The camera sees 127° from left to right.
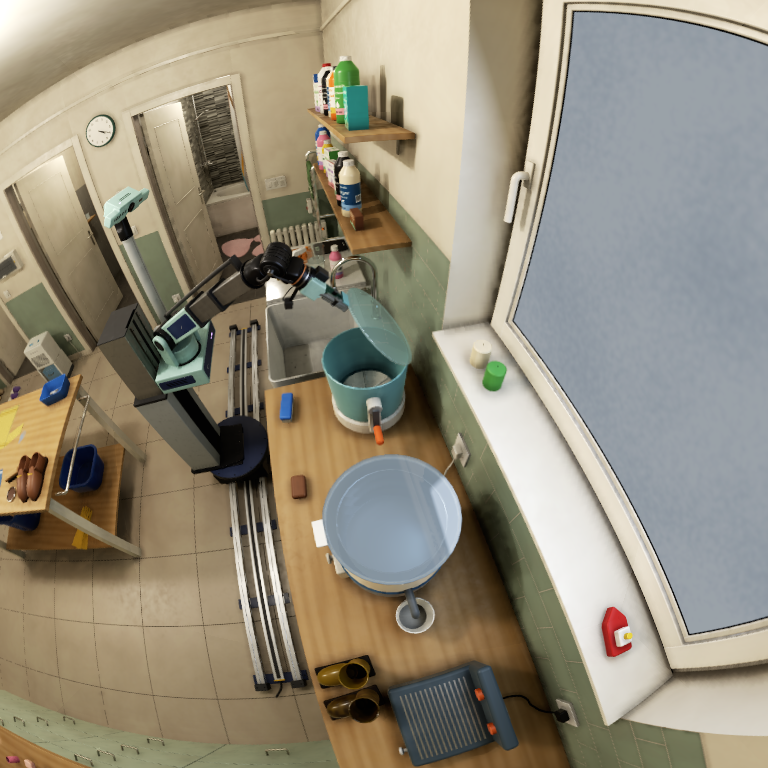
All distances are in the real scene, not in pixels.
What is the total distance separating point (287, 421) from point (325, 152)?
51.75 inches

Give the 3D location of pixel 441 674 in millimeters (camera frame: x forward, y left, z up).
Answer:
(672, -150, -758)

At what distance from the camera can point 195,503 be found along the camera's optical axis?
6.259 ft

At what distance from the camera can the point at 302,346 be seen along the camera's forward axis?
78.43 inches

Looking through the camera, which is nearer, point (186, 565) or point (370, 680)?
point (370, 680)

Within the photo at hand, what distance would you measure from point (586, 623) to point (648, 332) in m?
0.560

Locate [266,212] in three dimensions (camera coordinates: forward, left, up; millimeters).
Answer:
(2536, 981, 1432)

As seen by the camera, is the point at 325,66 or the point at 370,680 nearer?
the point at 370,680

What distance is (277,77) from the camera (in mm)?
1708

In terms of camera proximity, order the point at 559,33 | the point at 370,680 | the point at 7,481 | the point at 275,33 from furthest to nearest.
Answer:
the point at 275,33, the point at 7,481, the point at 370,680, the point at 559,33

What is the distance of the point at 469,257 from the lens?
2.712 feet

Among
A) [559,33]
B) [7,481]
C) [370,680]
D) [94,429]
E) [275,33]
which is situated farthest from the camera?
[94,429]

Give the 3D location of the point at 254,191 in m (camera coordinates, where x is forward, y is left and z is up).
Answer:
(2.352, 1.040, 1.546)

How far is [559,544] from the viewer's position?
599 mm

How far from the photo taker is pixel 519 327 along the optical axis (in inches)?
34.16

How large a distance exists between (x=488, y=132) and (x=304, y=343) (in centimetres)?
161.2

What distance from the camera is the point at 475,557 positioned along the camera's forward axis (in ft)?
3.078

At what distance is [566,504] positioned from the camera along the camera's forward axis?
25.76 inches

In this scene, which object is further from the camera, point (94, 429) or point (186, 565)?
point (94, 429)

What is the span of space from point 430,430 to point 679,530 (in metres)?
0.896

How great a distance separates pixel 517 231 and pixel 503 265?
14.4cm

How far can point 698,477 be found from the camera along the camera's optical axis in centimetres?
38.2

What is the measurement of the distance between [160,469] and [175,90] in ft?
9.043
